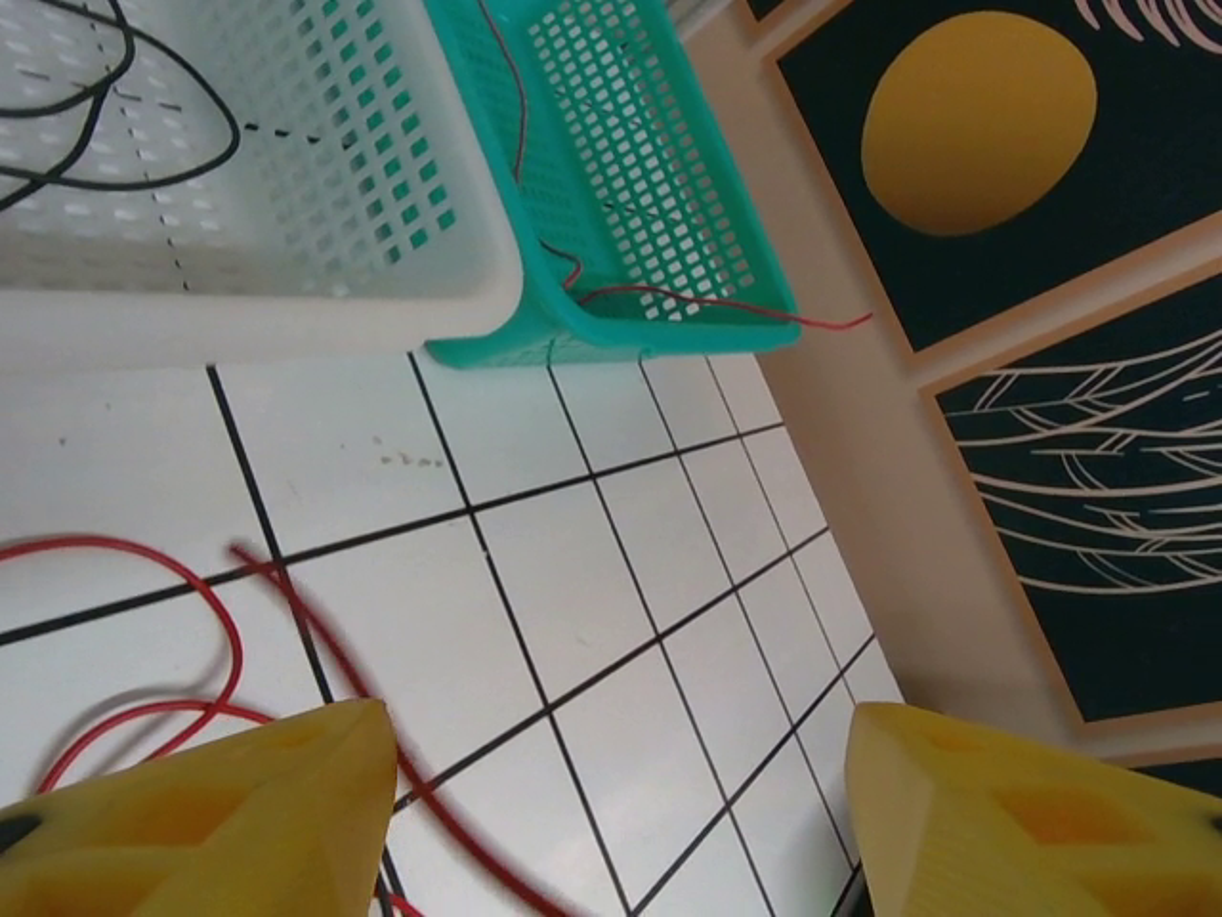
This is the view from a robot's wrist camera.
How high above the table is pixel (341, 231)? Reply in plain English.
Its height is 45 millimeters.

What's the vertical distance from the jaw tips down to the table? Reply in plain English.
I'd estimate 199 millimeters.

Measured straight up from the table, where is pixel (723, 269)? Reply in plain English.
Its height is 76 millimeters.

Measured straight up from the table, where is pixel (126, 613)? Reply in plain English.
It's 0 millimeters up.

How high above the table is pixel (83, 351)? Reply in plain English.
It's 100 millimeters up.

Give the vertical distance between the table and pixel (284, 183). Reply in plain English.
Its height is 27 millimeters.

